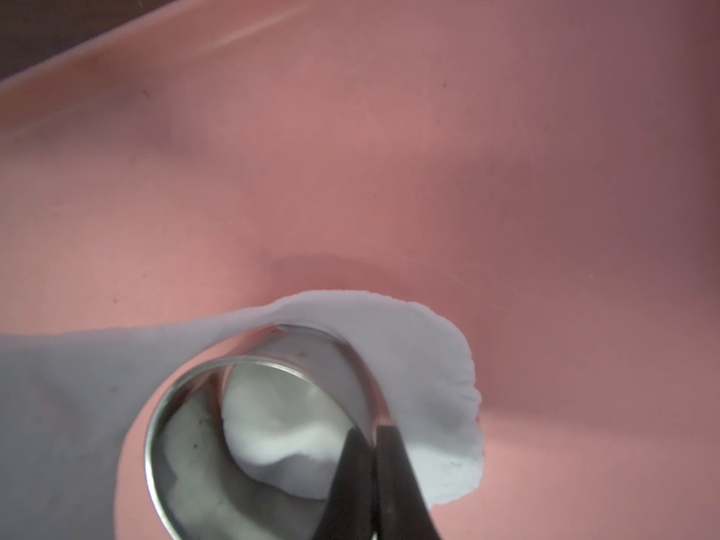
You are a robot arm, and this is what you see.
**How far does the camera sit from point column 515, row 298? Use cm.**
11.4cm

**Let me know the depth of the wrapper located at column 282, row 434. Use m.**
0.112m

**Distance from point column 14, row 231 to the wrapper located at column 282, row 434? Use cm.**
13.9cm

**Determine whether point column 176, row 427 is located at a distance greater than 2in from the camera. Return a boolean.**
True

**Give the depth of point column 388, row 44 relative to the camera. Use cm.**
10.7cm

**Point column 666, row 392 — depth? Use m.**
0.112m

